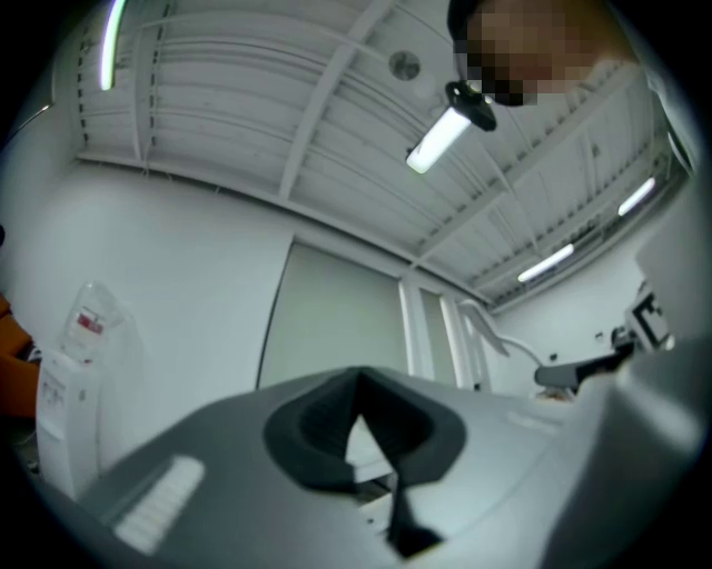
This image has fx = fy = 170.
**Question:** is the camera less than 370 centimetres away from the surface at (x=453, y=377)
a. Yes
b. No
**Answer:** a. Yes

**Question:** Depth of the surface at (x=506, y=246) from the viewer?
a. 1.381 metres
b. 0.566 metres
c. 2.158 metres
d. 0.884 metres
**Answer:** c. 2.158 metres

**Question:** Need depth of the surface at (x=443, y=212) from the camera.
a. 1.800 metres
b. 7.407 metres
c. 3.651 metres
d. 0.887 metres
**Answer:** a. 1.800 metres

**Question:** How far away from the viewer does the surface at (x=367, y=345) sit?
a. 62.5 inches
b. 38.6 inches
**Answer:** a. 62.5 inches

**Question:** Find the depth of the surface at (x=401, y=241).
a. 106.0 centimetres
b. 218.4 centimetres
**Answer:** b. 218.4 centimetres

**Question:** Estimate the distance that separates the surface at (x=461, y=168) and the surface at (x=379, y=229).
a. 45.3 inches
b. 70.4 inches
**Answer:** a. 45.3 inches

